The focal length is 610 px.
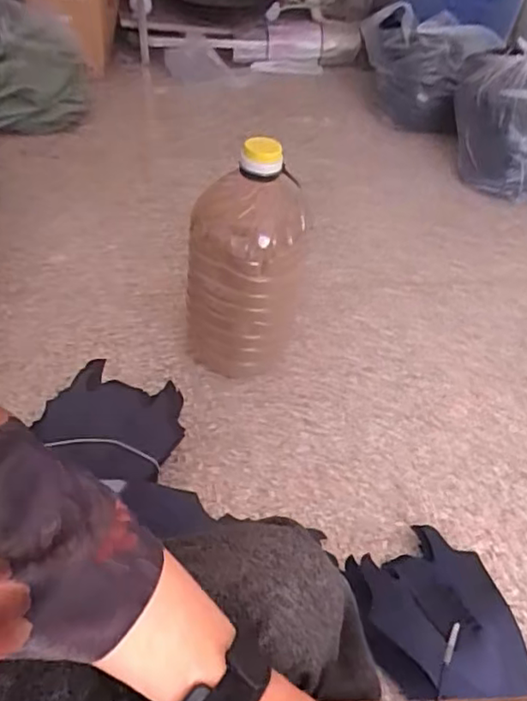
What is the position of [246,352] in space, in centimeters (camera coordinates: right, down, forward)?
(-2.9, 0.4, 102.2)

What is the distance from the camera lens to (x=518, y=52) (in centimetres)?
134.9

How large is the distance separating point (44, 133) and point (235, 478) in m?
0.990

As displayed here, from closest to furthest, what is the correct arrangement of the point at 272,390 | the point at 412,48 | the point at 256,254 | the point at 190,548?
the point at 190,548 < the point at 256,254 < the point at 272,390 < the point at 412,48

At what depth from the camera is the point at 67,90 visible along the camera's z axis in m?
1.385

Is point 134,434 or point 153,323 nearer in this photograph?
point 134,434

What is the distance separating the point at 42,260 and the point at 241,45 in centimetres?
69.6

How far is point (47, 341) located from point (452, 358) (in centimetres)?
74.0

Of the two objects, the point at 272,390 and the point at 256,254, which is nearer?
the point at 256,254

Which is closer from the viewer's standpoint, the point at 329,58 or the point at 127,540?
the point at 127,540

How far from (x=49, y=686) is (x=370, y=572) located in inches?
20.81

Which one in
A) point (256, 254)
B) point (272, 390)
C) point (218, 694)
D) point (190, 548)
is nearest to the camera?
point (218, 694)

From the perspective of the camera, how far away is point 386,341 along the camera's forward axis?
45.47 inches

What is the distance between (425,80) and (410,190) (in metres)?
0.275

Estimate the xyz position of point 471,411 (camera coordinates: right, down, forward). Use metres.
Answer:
(0.363, 0.107, 1.055)

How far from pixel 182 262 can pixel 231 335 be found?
29.2 centimetres

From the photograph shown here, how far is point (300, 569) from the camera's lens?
0.382 m

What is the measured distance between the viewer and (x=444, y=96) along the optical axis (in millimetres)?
1472

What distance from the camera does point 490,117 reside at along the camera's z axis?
4.439 ft

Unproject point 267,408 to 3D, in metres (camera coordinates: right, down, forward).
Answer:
(0.007, 0.100, 1.034)

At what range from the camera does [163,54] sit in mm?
1664

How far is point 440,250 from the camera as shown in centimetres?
132.4

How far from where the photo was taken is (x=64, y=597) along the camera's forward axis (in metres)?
0.276
